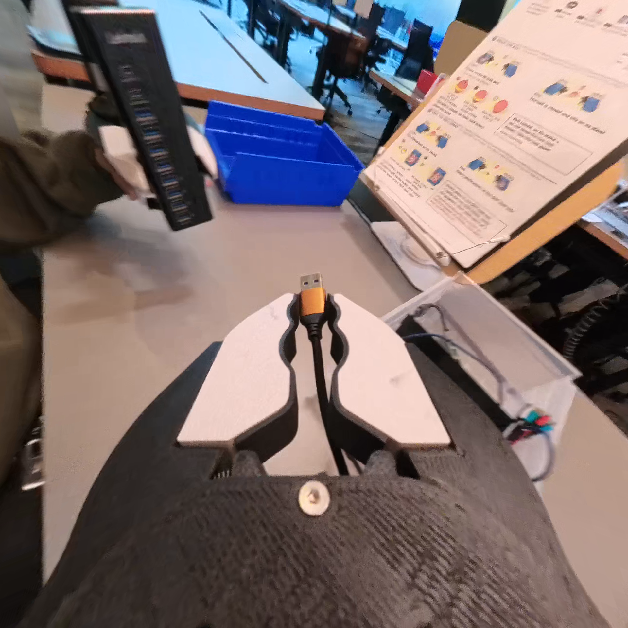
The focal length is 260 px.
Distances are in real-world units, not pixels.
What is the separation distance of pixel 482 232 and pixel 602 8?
32.6 centimetres

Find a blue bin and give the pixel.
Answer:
(282, 156)

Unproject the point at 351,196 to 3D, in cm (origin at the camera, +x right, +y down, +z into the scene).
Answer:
(9.8, -31.0, 69.5)

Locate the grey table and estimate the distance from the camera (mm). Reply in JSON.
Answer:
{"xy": [142, 305], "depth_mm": 343}

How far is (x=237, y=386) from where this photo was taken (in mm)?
78

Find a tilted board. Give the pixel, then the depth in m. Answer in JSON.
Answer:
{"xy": [503, 129], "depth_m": 0.412}

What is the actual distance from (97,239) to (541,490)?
2.336 feet

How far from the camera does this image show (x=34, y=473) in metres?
0.248

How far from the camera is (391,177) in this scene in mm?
508

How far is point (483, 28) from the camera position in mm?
1402

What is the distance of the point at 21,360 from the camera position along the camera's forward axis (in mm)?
261

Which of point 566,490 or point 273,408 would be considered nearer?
point 273,408

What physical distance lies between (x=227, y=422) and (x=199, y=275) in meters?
0.375

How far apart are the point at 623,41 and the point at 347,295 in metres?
0.491

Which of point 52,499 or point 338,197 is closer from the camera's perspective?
point 52,499

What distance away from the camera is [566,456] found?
40.1 cm

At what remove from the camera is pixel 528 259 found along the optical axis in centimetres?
188.5

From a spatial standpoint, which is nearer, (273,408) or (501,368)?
(273,408)

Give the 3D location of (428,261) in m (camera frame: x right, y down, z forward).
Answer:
(0.261, -0.119, 0.599)

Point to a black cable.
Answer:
(319,367)

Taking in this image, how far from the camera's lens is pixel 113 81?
0.196m
